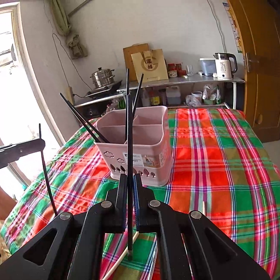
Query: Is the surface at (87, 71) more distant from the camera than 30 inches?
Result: Yes
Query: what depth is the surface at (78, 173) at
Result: 13.8 inches
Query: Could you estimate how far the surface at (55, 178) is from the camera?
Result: 14.0 inches
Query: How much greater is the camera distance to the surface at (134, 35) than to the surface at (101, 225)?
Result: 44.5 inches
